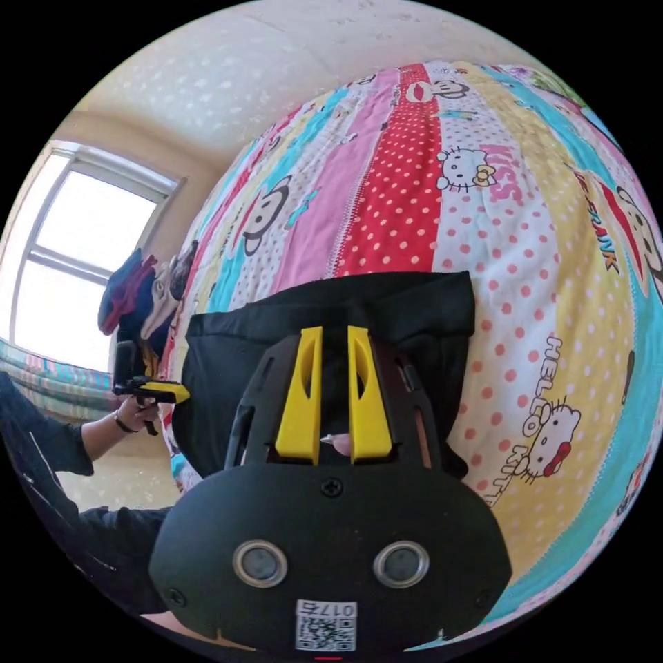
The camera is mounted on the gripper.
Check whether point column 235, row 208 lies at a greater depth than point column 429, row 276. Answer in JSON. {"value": true}
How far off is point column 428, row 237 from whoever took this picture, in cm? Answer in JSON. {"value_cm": 13.5}
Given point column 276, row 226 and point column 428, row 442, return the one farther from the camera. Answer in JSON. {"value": "point column 276, row 226"}
